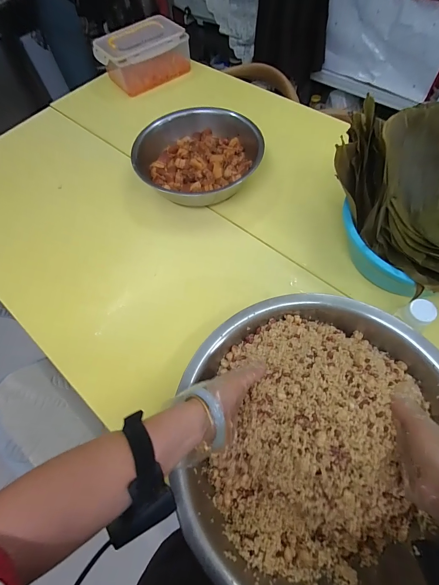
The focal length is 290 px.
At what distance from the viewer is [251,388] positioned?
0.417m

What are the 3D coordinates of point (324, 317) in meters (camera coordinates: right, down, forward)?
(0.182, 0.044, 0.506)

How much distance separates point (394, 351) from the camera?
47.6 centimetres

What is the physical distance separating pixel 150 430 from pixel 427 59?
5.561ft

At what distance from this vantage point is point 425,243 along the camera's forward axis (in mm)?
537

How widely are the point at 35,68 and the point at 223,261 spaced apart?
6.486ft

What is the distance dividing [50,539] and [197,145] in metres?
0.816

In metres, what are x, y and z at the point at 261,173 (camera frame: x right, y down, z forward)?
(0.100, -0.286, 0.702)

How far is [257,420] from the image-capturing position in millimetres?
395

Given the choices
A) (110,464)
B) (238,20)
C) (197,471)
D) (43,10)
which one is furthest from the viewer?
(238,20)

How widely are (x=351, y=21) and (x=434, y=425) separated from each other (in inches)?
66.80

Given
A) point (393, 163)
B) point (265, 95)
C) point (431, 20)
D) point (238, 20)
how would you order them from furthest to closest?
point (238, 20), point (431, 20), point (265, 95), point (393, 163)

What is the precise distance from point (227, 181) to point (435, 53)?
117.9 cm

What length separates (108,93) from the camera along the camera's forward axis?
1.062 m

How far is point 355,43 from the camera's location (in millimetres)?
1329

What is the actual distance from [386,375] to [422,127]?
44.4cm

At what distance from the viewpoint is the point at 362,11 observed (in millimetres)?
1257

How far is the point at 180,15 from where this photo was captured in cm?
178.1

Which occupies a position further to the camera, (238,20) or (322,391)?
(238,20)

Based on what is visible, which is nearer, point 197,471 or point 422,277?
point 197,471

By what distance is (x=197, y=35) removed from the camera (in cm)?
189.8

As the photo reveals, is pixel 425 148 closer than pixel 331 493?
No

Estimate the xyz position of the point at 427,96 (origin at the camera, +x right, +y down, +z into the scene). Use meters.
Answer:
(0.926, -0.872, 1.295)
